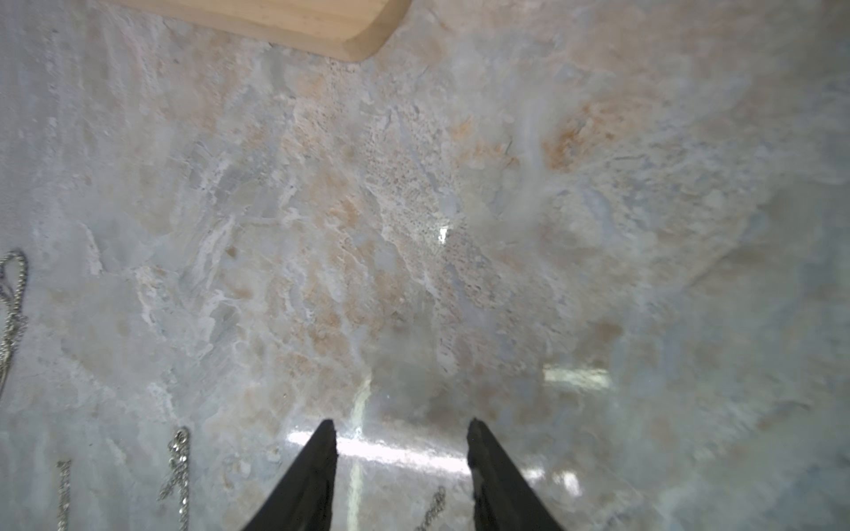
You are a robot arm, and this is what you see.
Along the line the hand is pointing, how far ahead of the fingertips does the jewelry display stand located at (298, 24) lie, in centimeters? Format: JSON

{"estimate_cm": 7.0}

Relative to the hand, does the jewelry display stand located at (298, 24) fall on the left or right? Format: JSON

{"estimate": "left"}

